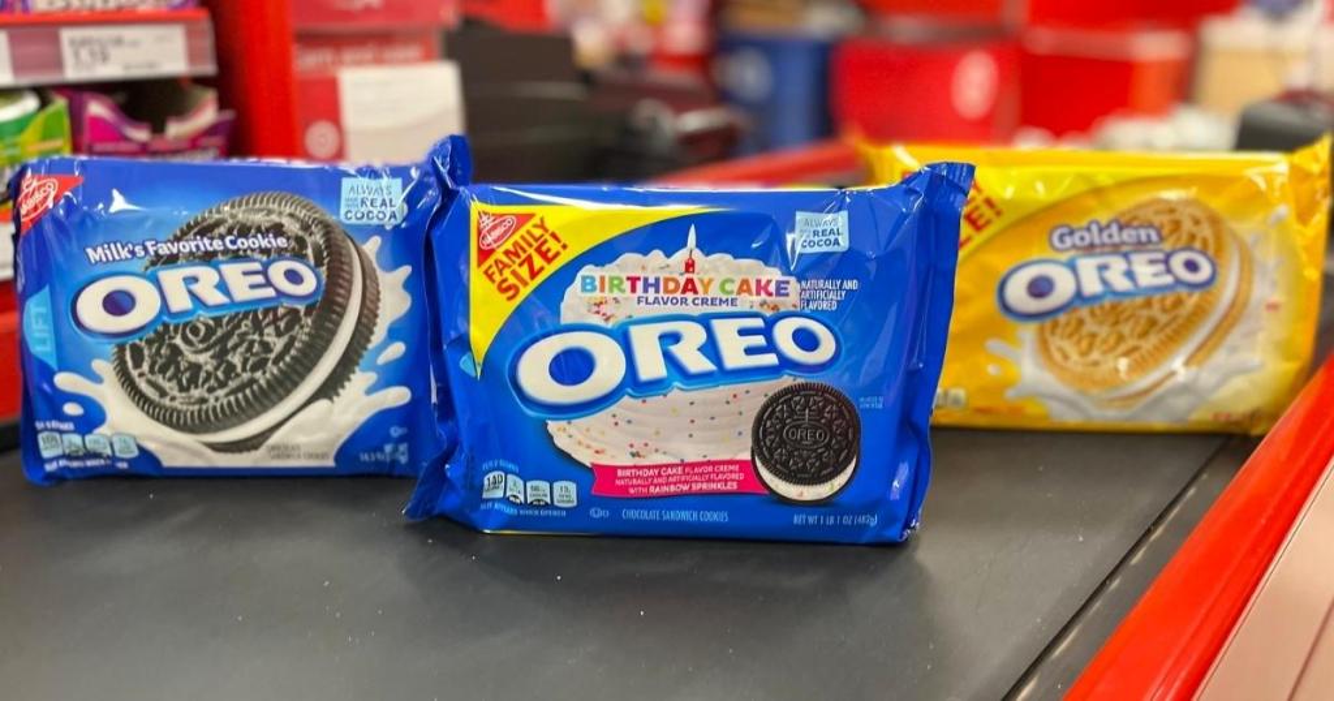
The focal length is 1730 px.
the blue oreo package located at (691, 357) depth ... 33.8 in
point (59, 586) depth value ... 32.7 in
larger camera distance point (93, 352) or point (218, 80) ... point (218, 80)
point (240, 196) depth value ... 35.8 in
